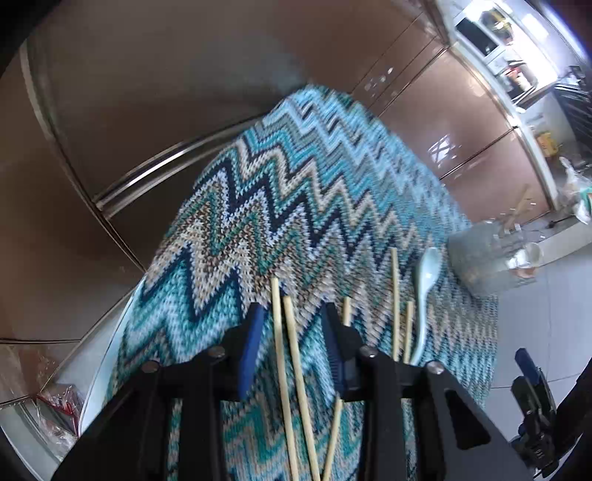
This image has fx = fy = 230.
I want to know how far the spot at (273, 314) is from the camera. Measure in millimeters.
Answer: Maybe 164 millimeters.
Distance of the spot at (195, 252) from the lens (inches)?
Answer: 5.9 inches.
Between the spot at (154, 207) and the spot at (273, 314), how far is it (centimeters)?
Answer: The distance is about 22.4 centimeters.
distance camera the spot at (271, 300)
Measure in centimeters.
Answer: Approximately 16.9 centimeters.
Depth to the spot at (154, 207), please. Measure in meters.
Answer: It's roughly 0.260 meters from the lens.
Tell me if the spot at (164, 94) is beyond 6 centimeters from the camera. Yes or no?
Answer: yes
